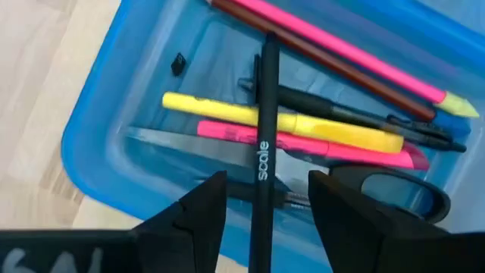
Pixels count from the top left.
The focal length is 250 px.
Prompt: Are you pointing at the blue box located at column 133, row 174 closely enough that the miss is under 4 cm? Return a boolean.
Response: False

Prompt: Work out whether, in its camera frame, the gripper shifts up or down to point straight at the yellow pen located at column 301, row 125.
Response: Up

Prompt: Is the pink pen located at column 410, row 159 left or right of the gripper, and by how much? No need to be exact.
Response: Right 8 cm

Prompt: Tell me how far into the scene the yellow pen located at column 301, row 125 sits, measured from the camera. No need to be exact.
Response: 12 cm

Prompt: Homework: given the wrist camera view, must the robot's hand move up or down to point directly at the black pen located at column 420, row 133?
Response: Up

